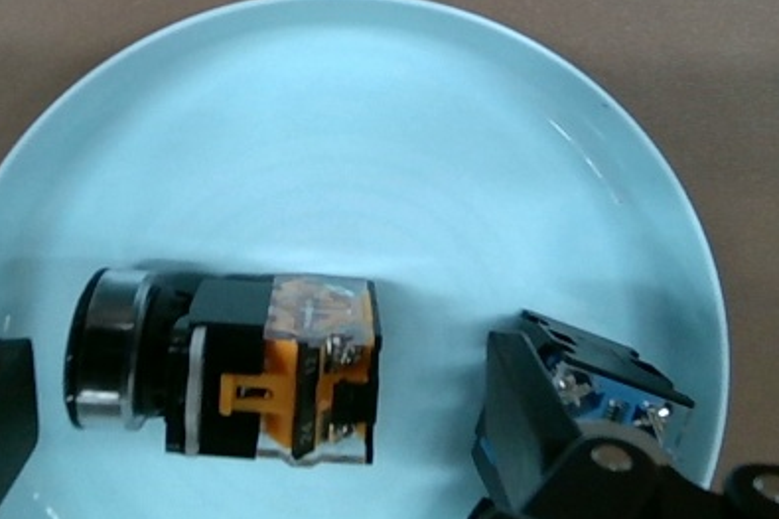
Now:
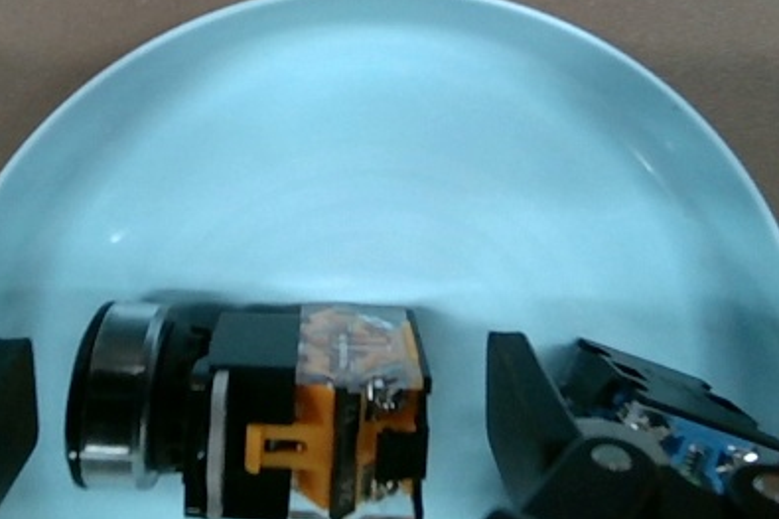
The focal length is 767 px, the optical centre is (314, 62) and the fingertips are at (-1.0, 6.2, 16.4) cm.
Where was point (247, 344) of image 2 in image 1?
[223, 305]
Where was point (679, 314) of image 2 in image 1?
[611, 290]
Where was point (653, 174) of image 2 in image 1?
[592, 166]
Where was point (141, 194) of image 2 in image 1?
[133, 174]
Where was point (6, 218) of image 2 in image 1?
[12, 197]
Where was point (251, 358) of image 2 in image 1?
[226, 317]
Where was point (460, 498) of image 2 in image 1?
[413, 449]
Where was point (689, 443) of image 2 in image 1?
[609, 398]
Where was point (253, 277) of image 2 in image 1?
[232, 249]
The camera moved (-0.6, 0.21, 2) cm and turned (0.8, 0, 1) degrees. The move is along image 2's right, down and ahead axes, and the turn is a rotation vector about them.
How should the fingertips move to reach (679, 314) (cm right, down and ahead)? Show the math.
Match in image 1: (611, 290)
Lens distortion: small
With the camera's turn undone = (611, 290) rotated by (-0.8, 0, -1) degrees = (616, 296)
Disparity in x = 616 - 679 = -63 px
Pixels from centre = 616 - 314 = 302 px
Depth = (focal length × move right - pixels from centre × move ahead) / disparity = (767 × (-0.6) - 302 × 2) / (-63) = (-460.2 - 604) / (-63) = -1064.2 / (-63) = 16.9 cm
Right of the camera = (x - centre x) × depth / focal length = (679 - 314) × 16.9 / 767 = 8.0 cm
Down from the camera = (y - centre y) × depth / focal length = (314 - 62) × 16.9 / 767 = 5.6 cm
From the fingertips = (right, down, depth) - fingertips = (8.0, 5.6, 16.9) - (-1.0, 6.2, 16.4) = (9.0, -0.6, 0.5) cm
If I closed now, would that point be between the fingertips? no
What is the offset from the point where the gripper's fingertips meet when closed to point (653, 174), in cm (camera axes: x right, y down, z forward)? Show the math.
Match in image 1: (592, 166)
Lens distortion: small
With the camera's turn undone = (592, 166) rotated by (-0.8, 0, -1) degrees = (594, 172)
Disparity in x = 594 - 653 = -59 px
Pixels from centre = 594 - 314 = 280 px
Depth = (focal length × move right - pixels from centre × move ahead) / disparity = (767 × (-0.6) - 280 × 2) / (-59) = (-460.2 - 560) / (-59) = -1020.2 / (-59) = 17.3 cm
Right of the camera = (x - centre x) × depth / focal length = (653 - 314) × 17.3 / 767 = 7.6 cm
Down from the camera = (y - centre y) × depth / focal length = (174 - 62) × 17.3 / 767 = 2.5 cm
From the fingertips = (right, down, depth) - fingertips = (7.6, 2.5, 17.3) - (-1.0, 6.2, 16.4) = (8.6, -3.7, 0.9) cm
If I closed now, would that point be between the fingertips? no
